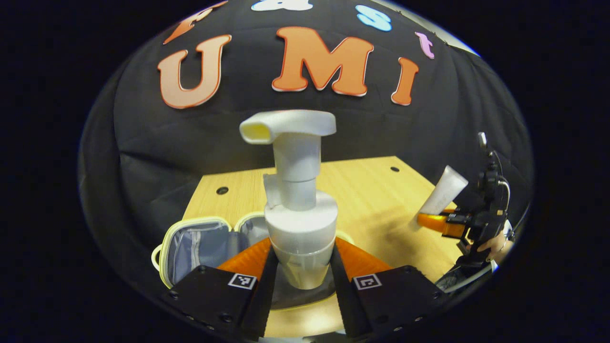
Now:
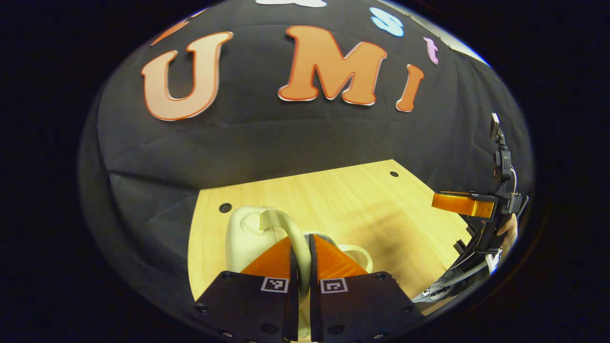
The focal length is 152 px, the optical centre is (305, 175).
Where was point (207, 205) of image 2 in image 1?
[206, 189]
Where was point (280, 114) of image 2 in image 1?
[274, 103]
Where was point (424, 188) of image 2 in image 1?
[426, 184]
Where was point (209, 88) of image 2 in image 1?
[213, 81]
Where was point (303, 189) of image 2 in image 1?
hidden
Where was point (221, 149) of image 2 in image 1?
[222, 135]
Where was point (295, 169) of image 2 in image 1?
hidden
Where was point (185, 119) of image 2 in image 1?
[193, 107]
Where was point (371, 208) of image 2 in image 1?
[367, 200]
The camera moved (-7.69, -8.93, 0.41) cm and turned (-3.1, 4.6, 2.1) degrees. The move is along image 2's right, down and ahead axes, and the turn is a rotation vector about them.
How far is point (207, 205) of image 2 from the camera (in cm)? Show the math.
In image 1: (206, 189)
Lens distortion: too large to triangulate
Estimated depth ≈ 56.2 cm
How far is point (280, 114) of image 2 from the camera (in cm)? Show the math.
In image 1: (274, 103)
Lens distortion: too large to triangulate
Estimated depth ≈ 44.6 cm
